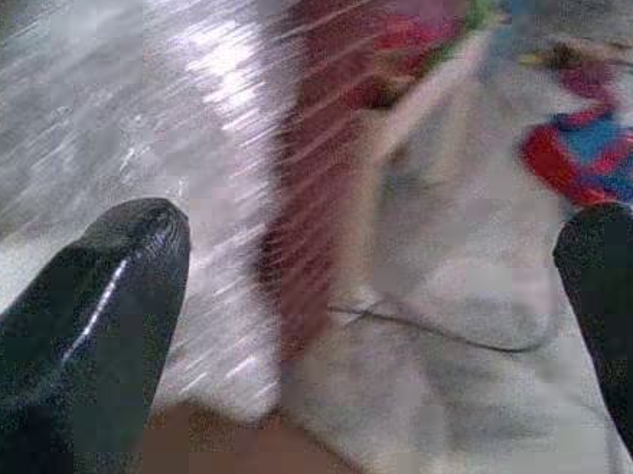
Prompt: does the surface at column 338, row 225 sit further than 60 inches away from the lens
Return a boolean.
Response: false

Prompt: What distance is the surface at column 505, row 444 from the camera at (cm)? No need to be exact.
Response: About 88 centimetres.

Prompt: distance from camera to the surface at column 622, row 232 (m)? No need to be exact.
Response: It's about 0.09 metres away.

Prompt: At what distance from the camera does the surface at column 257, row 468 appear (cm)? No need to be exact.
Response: I'd estimate 86 centimetres.

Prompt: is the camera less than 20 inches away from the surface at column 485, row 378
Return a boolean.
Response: false

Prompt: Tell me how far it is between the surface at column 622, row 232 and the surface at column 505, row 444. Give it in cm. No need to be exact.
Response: Somewhere around 88 centimetres.

